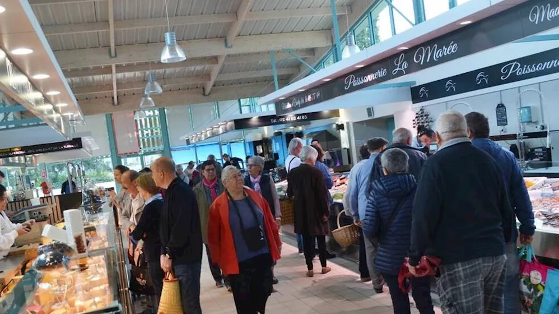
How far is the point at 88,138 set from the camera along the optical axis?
1704 cm

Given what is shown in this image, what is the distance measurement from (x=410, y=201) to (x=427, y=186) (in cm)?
82

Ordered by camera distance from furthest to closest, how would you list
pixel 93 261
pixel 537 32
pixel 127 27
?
pixel 127 27 → pixel 537 32 → pixel 93 261

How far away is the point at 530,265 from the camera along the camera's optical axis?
3.90 meters

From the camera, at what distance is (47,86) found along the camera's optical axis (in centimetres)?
701

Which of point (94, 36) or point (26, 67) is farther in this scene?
point (94, 36)

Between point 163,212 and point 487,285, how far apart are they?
255cm

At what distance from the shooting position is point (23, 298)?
8.40ft

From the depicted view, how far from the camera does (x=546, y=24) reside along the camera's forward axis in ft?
14.3

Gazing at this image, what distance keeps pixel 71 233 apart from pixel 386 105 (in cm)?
1199

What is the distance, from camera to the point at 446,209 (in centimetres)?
309

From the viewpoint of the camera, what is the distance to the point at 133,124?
2635 cm

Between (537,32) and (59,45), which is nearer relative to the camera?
(537,32)

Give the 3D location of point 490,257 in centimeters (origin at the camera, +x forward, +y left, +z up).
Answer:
(311, -119, -56)

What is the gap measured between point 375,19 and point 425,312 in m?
11.9

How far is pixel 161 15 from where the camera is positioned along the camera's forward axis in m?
13.3

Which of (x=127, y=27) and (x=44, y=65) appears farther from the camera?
(x=127, y=27)

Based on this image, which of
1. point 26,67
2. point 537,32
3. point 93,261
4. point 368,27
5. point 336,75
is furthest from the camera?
point 368,27

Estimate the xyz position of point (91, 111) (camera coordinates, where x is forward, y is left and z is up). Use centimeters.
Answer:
(2229, 766, 186)

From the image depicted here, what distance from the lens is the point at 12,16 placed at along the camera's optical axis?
3694mm

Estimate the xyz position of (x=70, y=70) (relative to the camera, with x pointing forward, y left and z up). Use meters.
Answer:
(17.71, 6.77, 2.80)

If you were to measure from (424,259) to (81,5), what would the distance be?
10948mm

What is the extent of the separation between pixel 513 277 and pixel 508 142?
7182 millimetres
